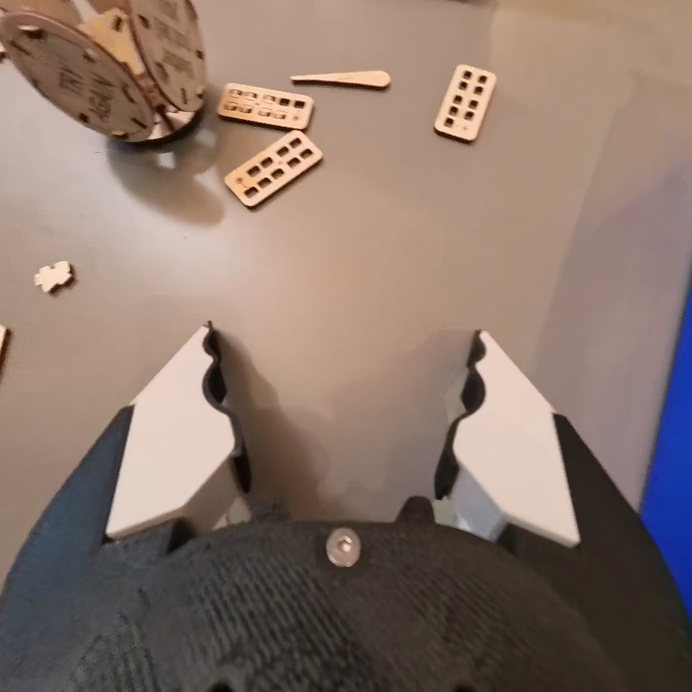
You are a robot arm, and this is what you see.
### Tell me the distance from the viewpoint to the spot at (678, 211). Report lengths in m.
0.164 m

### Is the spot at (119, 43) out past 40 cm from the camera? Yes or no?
No

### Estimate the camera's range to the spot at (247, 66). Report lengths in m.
0.184 m

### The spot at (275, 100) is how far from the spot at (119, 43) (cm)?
8.2 cm

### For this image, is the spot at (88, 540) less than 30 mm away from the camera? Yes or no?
No

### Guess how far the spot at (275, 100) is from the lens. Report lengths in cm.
17.6 cm

